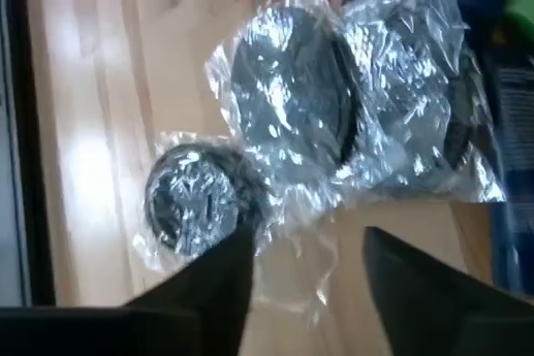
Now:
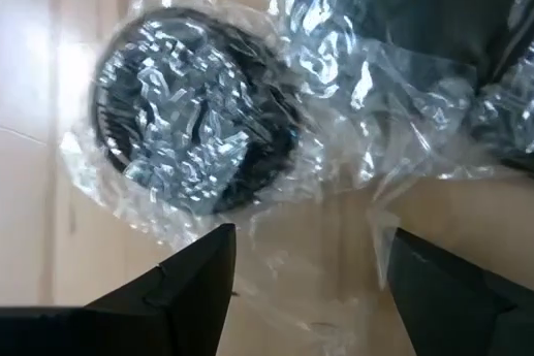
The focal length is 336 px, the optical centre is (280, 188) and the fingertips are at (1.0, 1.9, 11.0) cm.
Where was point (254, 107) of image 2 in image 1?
[236, 191]
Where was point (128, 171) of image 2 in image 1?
[176, 249]
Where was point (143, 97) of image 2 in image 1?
[175, 201]
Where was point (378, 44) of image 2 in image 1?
[287, 150]
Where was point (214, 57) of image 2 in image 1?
[208, 168]
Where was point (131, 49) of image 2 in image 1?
[163, 175]
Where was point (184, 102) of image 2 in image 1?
[198, 198]
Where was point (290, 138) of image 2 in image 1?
[259, 203]
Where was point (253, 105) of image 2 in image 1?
[235, 190]
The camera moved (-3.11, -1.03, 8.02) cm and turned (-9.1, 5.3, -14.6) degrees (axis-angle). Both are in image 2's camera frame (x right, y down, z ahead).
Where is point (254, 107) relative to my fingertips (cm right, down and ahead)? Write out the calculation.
In image 1: (236, 191)
Lens distortion: small
Corrected for the turn = (236, 191) rotated by (9.1, -5.3, 14.6) degrees = (211, 122)
Shift in x = 211 - 254 = -43 px
Pixels from centre = 211 - 280 = -69 px
Depth = (focal length * move right - pixels from centre * move ahead) / shift = (336 * (-3.11) - (-69) * 8.02) / (-43) = (-1044.96 - (-553.38)) / (-43) = -491.58 / (-43) = 11.4 cm
Right of the camera = (x - centre x) * depth / focal length = (254 - 280) * 11.4 / 336 = -0.9 cm
Down from the camera = (y - centre y) * depth / focal length = (107 - 188) * 11.4 / 336 = -2.7 cm
From the fingertips = (right, down, depth) - fingertips = (-0.9, -2.7, 11.4) - (1.0, 1.9, 11.0) = (-1.9, -4.6, 0.4) cm
Is that point where the fingertips would close? no
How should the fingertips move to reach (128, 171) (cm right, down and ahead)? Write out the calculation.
In image 1: (176, 249)
Lens distortion: small
Corrected for the turn = (176, 249) rotated by (9.1, -5.3, 14.6) degrees = (137, 164)
Shift in x = 137 - 128 = 9 px, too small to triangulate
Estimated depth: about 14.2 cm
Right of the camera = (x - centre x) * depth / focal length = (128 - 280) * 14.2 / 336 = -6.4 cm
Down from the camera = (y - centre y) * depth / focal length = (171 - 188) * 14.2 / 336 = -0.7 cm
From the fingertips = (right, down, depth) - fingertips = (-6.4, -0.7, 14.2) - (1.0, 1.9, 11.0) = (-7.4, -2.6, 3.2) cm
Is that point where the fingertips would close? no
